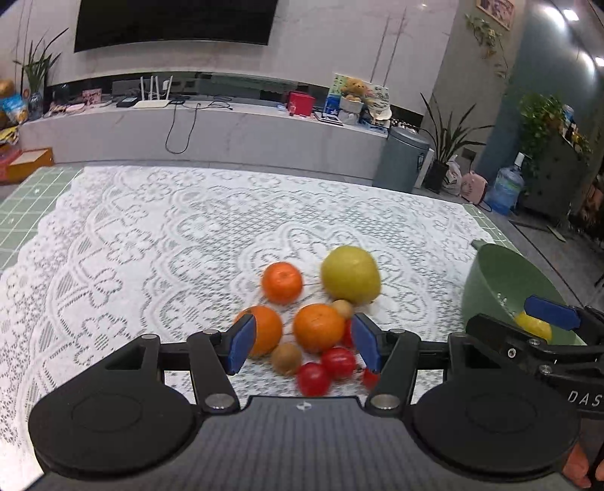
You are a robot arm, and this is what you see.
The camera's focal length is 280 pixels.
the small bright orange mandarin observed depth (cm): 28
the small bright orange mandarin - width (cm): 4
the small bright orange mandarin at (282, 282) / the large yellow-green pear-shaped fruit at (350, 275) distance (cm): 7
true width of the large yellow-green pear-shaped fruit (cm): 6
